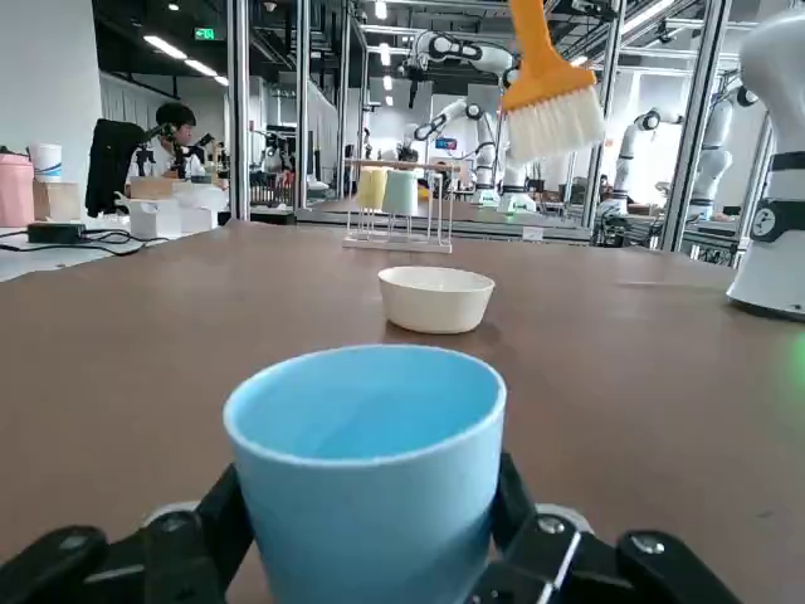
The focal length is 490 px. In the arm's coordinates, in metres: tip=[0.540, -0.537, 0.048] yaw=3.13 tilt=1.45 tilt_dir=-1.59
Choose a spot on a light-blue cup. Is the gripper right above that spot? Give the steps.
Light-blue cup: at (367, 446)
Where the gripper would land: (373, 599)
Offset right in the image ≈ -0.004 m
Offset up in the image ≈ 0.006 m
Image right, in the arm's axes = (cos(yaw), sin(yaw)) = (cos(3.13), sin(3.13)) = (-1.000, 0.012)
Image up, in the arm's axes = (-sin(yaw), cos(yaw)) = (-0.012, -1.000)
Move = offset right × image right + offset up × image up = -0.004 × (-1.000, 0.012) + 0.006 × (-0.012, -1.000) = (0.004, -0.006) m
Target = tip + move = (0.540, -0.537) + (0.004, -0.006) = (0.544, -0.543) m
Length of the move = √(0.004² + (-0.006)²) = 0.007 m
Lined up (within 0.02 m)? 0.007 < 0.02, so yes
